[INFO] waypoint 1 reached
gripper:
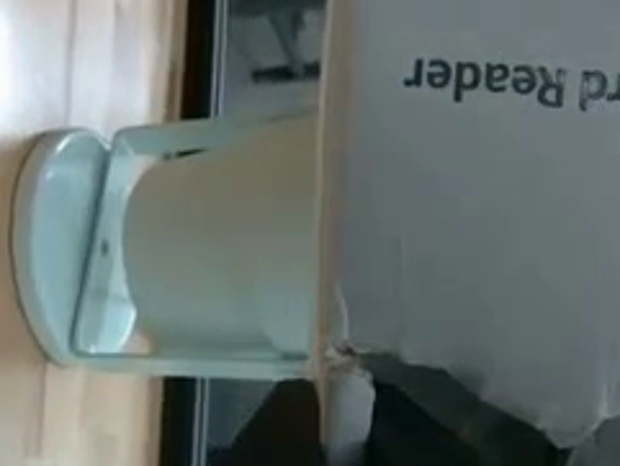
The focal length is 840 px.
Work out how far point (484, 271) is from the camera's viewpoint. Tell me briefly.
From the lens, point (484, 271) is about 10.2 centimetres away.
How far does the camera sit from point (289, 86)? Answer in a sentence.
As far as I can tell, point (289, 86) is 407.9 centimetres from the camera.
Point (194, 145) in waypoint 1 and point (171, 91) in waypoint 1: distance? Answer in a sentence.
Between point (194, 145) in waypoint 1 and point (171, 91) in waypoint 1, the distance is 15.5 centimetres.
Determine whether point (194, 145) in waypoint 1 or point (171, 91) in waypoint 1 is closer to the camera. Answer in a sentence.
Depth-wise, of point (194, 145) in waypoint 1 and point (171, 91) in waypoint 1, the nearer is point (194, 145) in waypoint 1.
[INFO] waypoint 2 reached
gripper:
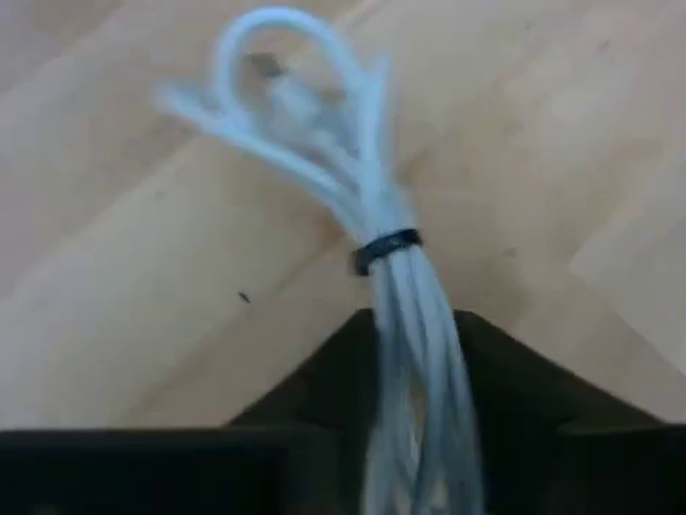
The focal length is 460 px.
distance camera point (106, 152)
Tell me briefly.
The z-distance from the camera to point (106, 152) is 12.3 centimetres.
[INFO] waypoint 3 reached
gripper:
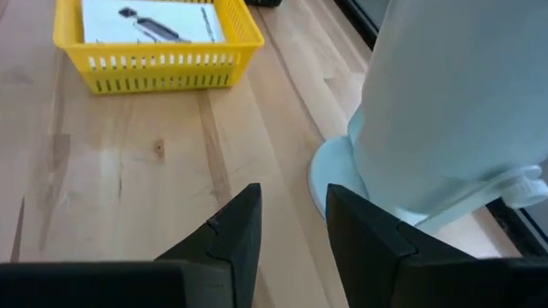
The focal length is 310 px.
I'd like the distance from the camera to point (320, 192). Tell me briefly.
Measured from the camera, point (320, 192) is 23.7 centimetres away.
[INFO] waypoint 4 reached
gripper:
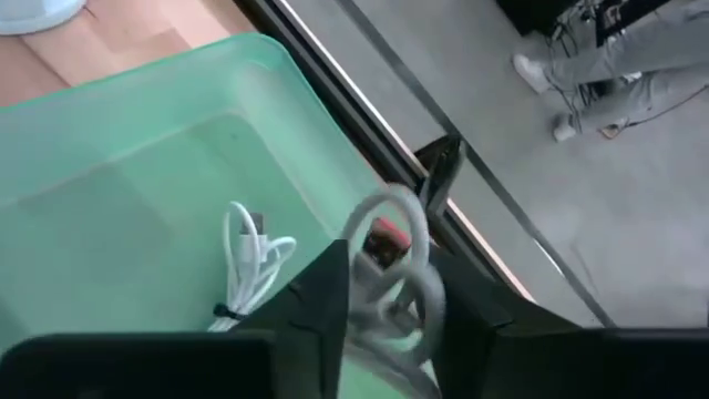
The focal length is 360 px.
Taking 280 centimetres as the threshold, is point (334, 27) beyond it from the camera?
no
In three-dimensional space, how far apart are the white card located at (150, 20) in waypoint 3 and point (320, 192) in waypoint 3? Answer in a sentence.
Going straight from the white card located at (150, 20) in waypoint 3 to point (320, 192) in waypoint 3 covers 20.9 centimetres.
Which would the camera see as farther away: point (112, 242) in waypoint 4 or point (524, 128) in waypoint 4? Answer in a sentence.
Of point (112, 242) in waypoint 4 and point (524, 128) in waypoint 4, the camera is farther from point (524, 128) in waypoint 4.
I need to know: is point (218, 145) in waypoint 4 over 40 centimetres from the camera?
no
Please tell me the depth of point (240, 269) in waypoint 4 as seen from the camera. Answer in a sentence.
The distance between the lens and point (240, 269) in waypoint 4 is 20.0 centimetres.
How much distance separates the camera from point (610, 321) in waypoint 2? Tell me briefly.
Point (610, 321) in waypoint 2 sits 10.9 centimetres from the camera.
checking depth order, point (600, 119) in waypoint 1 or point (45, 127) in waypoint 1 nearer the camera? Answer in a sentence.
Looking at point (600, 119) in waypoint 1 and point (45, 127) in waypoint 1, the camera sits closer to point (600, 119) in waypoint 1.
